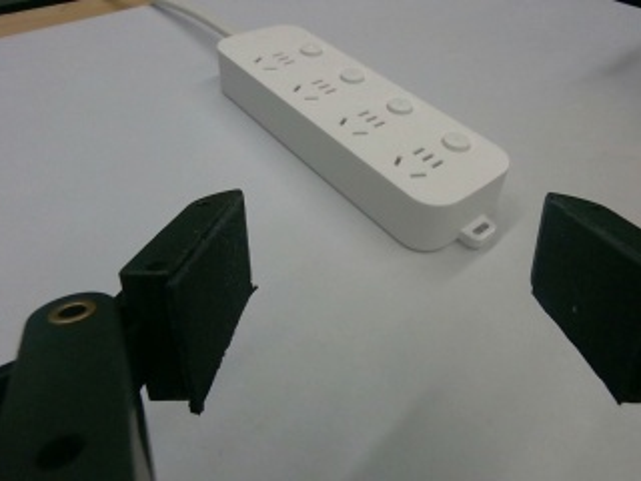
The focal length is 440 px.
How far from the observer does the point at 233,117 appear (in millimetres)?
294

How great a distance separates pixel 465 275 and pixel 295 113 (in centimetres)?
12.8

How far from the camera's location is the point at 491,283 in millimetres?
199

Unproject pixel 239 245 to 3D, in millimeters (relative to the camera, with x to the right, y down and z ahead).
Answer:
(-19, 1, 103)

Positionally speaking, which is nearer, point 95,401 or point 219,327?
point 95,401

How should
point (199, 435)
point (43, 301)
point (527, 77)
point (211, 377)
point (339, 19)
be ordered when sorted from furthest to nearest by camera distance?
point (339, 19)
point (527, 77)
point (43, 301)
point (199, 435)
point (211, 377)

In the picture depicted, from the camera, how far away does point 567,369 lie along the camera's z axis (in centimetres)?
16.8

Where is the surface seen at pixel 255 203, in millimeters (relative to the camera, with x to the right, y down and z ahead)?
(-34, -20, 237)

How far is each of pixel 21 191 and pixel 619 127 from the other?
0.384 metres

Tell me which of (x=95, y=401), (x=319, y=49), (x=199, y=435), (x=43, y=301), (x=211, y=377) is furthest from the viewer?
(x=319, y=49)

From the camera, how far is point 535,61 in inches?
14.48

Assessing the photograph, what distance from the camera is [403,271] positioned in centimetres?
20.5

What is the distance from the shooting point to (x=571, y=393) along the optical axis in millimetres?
161

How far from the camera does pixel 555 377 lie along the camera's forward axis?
0.166 m

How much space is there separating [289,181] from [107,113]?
139mm

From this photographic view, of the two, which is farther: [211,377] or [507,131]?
[507,131]

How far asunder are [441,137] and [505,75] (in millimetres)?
170

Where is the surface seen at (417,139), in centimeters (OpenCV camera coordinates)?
(5.2, -5.3, 22.6)

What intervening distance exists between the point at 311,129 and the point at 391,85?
66mm

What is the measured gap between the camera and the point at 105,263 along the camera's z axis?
0.208m

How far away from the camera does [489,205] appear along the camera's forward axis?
0.719ft

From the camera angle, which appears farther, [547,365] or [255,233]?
[255,233]

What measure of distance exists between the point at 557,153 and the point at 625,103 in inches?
4.34
